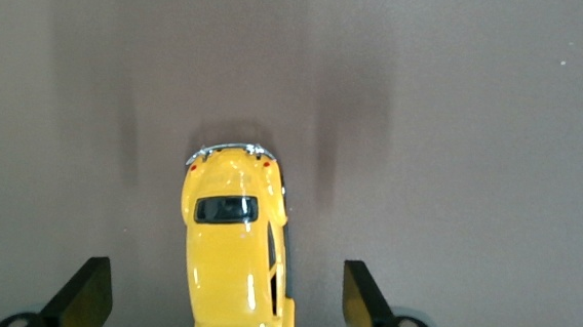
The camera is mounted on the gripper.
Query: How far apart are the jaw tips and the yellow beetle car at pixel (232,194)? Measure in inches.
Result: 1.2 inches.
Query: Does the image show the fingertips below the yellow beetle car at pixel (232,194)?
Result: Yes.
